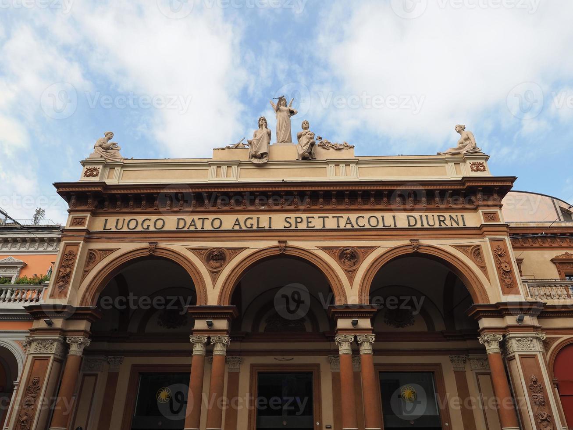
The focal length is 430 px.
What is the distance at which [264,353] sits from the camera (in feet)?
53.6

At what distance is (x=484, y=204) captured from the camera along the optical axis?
14703mm

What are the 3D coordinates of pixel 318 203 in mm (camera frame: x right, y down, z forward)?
(1112, -409, 15055)

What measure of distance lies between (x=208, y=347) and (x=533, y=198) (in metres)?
18.2

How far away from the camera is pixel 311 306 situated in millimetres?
17281

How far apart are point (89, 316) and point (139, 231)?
3138 mm

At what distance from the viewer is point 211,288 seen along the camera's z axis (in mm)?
13758

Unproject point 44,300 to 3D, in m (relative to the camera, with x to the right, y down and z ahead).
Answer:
(-7.61, 2.70, 13.46)

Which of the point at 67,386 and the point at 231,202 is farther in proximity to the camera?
the point at 231,202

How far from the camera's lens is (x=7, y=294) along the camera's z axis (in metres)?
14.1

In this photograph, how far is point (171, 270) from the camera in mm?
16516

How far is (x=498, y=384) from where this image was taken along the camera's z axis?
12344mm

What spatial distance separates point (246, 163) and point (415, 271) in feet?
25.2

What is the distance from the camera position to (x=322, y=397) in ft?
50.8

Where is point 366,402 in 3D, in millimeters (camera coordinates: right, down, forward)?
(2257, 5288, 12086)

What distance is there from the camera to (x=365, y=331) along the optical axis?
42.4 feet

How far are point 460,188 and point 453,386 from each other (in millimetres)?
7218

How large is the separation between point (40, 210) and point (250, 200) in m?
18.7

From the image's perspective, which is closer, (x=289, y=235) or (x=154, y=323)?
(x=289, y=235)

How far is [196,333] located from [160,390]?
191 inches

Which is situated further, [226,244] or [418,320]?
[418,320]
